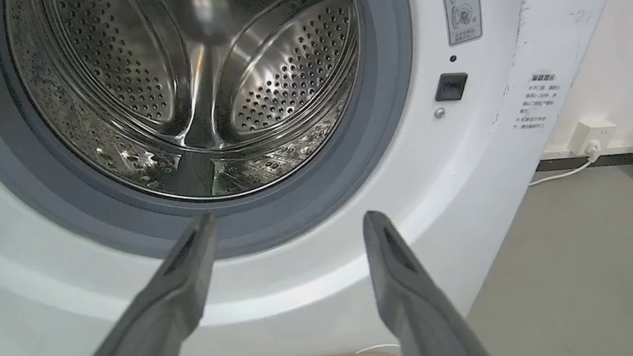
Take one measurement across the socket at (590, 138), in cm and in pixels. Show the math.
Real size: about 10.4 cm
Opposite edges: (584, 155), (599, 118)
Size in the image = sqrt((599 - 584)^2 + (155 - 118)^2) = 40 px
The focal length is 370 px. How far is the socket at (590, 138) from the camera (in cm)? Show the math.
Distance = focal length * real size / size in the image = 370 * 10.4 / 40 = 96.2 cm
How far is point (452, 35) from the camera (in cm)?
26.7
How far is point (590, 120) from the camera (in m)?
0.965
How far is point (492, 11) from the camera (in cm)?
25.5
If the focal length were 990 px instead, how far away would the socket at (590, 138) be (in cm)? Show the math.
Distance = focal length * real size / size in the image = 990 * 10.4 / 40 = 257.4 cm
